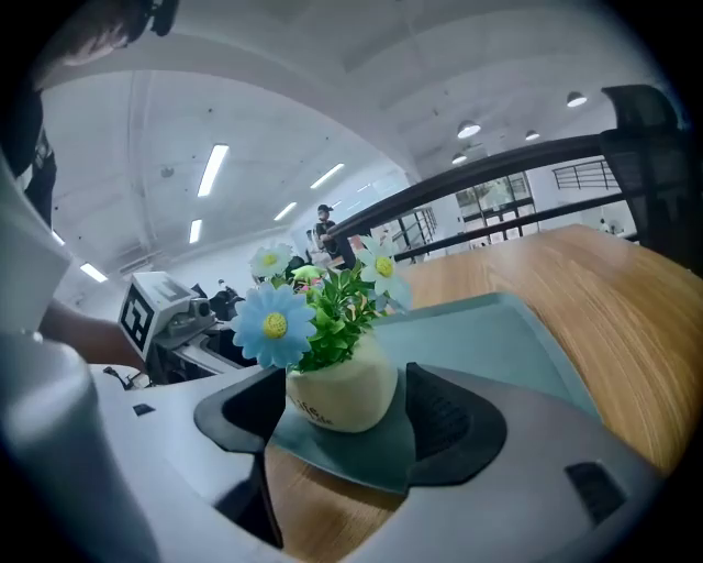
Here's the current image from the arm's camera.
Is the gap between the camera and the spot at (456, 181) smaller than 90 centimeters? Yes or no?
Yes
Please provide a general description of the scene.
A gripper with dark fingertips is positioned around a small pale pot of flowers and green leaves, which is at a grey-green tray on a wooden table. The setting is a spacious indoor area with a white ceiling, bright lights and dark railings. A person is partly visible at the left edge, and another person in a cap stands in the background.
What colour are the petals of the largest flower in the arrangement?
The petals of the largest flower are light blue.
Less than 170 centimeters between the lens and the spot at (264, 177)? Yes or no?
No
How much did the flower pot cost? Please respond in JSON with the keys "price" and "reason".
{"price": null, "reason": "The price of the flower pot cannot be determined from the photo."}
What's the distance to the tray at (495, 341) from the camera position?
14.7 centimeters
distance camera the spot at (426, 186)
51.4 centimeters
